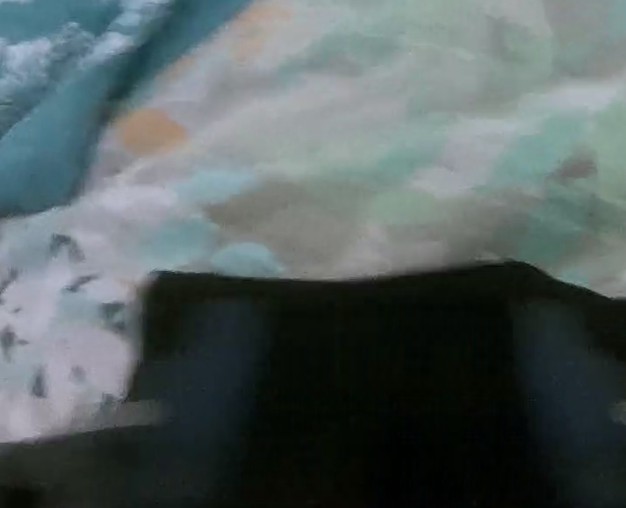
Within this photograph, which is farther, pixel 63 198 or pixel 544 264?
pixel 63 198

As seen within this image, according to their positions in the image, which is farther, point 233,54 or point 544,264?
point 233,54

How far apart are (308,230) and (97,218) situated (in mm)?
121

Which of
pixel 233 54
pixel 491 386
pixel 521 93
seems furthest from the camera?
pixel 233 54

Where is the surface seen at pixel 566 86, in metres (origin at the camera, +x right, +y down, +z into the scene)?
(0.093, -0.060, 0.177)

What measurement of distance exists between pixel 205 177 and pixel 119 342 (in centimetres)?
8.3

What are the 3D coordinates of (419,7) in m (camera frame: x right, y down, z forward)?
(0.047, -0.111, 0.223)

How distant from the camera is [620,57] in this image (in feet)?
0.557

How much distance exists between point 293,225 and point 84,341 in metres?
0.115

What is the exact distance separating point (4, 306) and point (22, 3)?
185mm

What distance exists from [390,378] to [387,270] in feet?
0.127

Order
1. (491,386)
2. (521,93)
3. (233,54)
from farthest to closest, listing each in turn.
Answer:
(233,54), (521,93), (491,386)

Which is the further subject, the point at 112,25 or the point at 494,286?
the point at 112,25

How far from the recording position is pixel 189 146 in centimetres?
25.0

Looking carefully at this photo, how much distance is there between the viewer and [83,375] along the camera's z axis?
0.227m

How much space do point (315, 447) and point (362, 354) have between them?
0.034 metres

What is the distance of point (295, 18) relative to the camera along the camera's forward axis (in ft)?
0.837

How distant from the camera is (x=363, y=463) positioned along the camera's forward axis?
0.526 feet

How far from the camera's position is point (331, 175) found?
0.209 metres

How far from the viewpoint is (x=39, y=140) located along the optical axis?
273 mm

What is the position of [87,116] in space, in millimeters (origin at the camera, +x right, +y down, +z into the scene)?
(-127, -71, 275)

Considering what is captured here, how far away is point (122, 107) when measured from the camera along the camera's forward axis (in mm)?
285

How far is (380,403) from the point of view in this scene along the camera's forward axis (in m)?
0.164
